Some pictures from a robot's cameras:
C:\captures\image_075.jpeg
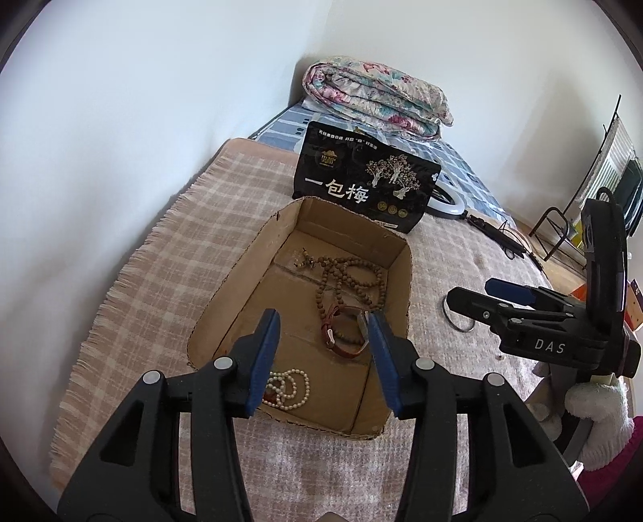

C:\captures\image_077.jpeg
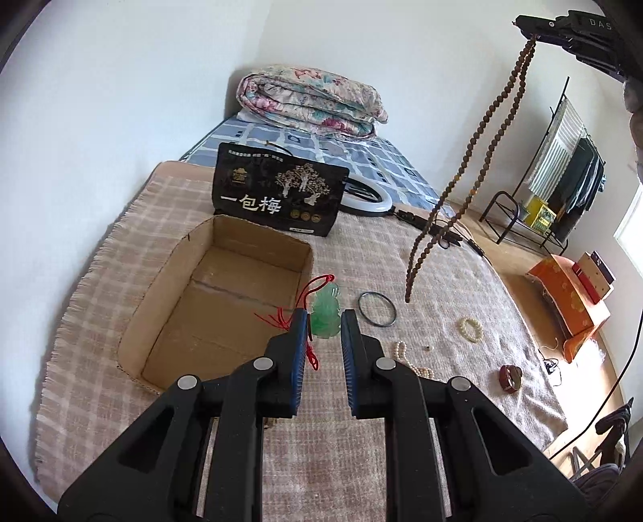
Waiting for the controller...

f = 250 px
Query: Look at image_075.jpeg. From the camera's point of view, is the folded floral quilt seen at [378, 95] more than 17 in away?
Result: yes
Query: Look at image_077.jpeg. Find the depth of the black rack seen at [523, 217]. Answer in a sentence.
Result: The estimated depth of the black rack seen at [523, 217] from the camera is 64.5 in.
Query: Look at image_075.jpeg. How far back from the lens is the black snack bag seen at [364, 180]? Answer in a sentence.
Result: The distance from the camera to the black snack bag seen at [364, 180] comes out to 15.8 in.
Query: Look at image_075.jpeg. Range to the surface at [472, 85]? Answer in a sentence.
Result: The distance from the camera to the surface at [472, 85] comes out to 44.6 in.
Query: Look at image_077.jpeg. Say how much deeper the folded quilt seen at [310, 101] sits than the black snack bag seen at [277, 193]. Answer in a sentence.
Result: The depth offset of the folded quilt seen at [310, 101] relative to the black snack bag seen at [277, 193] is 22.6 in.
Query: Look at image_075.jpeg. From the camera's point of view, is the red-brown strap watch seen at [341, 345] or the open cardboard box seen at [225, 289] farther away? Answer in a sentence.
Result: Of the two, the open cardboard box seen at [225, 289] and the red-brown strap watch seen at [341, 345], the farther is the red-brown strap watch.
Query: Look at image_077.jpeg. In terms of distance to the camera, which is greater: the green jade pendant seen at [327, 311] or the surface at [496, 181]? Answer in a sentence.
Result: Between the surface at [496, 181] and the green jade pendant seen at [327, 311], the one that lies farther from the camera is the surface at [496, 181].
